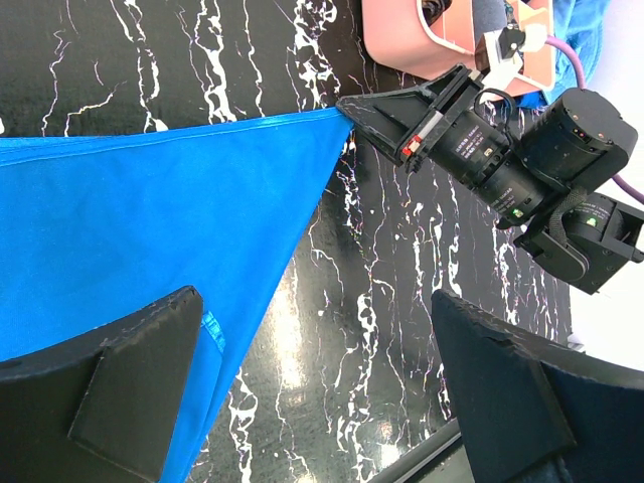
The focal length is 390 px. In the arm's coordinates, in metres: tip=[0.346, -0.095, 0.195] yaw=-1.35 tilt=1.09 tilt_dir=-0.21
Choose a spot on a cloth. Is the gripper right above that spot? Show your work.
Cloth: pixel (115, 221)
Where the gripper would land: (166, 282)
Offset right in the picture: about -0.037 m
Offset up in the picture: about 0.042 m
Picture right, in the arm's axes = (cos(yaw), sin(yaw)) = (cos(-1.35), sin(-1.35)) = (0.219, -0.976)
Picture up, in the arm's axes = (-sin(yaw), cos(yaw)) = (0.976, 0.219)
Move = offset right * picture right + offset up * picture up = -0.037 * (0.219, -0.976) + 0.042 * (0.976, 0.219) = (0.033, 0.045) m
New position = tip + move = (0.346, -0.095) + (0.033, 0.045) = (0.379, -0.050) m
Length of the move = sqrt(0.033^2 + 0.045^2) = 0.056 m
Lined up (within 0.02 m)? 0.056 >= 0.02, so no
